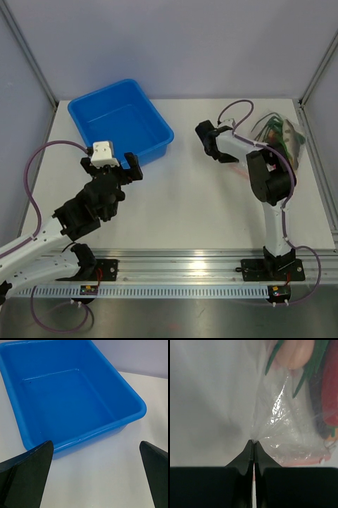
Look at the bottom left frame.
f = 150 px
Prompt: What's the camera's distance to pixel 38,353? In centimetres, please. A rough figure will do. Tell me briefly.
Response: From the lens, pixel 38,353 is about 51 cm away.

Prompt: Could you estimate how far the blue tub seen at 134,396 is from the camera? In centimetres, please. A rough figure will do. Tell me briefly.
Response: The blue tub seen at 134,396 appears at a camera distance of 40 cm.

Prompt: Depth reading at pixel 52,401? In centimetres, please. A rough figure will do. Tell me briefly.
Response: The distance between the lens and pixel 52,401 is 52 cm.

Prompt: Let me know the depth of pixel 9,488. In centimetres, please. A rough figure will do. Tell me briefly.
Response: The z-distance from the camera to pixel 9,488 is 8 cm.

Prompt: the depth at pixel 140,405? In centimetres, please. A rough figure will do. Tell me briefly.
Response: Pixel 140,405 is at a depth of 38 cm.

